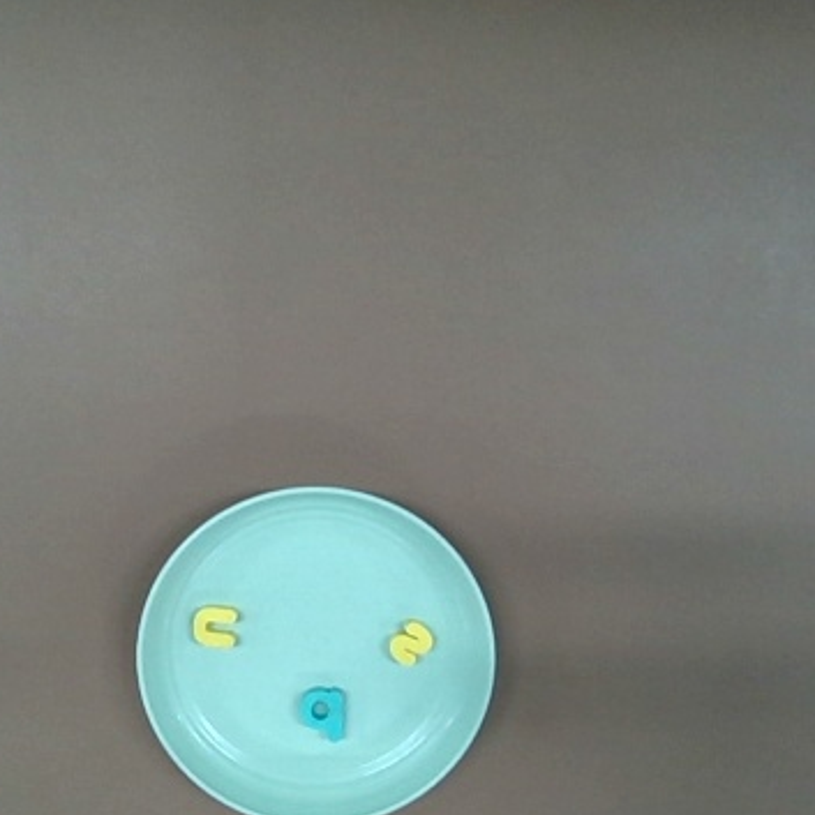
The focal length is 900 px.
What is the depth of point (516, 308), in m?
0.481
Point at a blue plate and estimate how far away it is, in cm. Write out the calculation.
Position in the image: (315, 631)
Endpoints: (137, 656), (495, 656)
Span in pixels = 495 - 137 = 358 px
Real span ≈ 19.9 cm
Depth = focal length × real span / span in pixels = 900 × 19.9 / 358 = 50.0 cm
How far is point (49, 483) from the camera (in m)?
0.506
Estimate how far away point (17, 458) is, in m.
0.504
